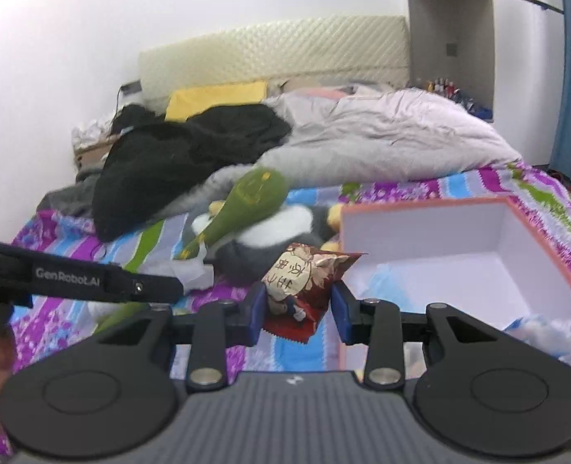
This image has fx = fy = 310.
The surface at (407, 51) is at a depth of 1.65 m.
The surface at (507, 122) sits 1.50 m from the camera.
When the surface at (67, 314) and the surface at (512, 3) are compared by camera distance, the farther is the surface at (512, 3).
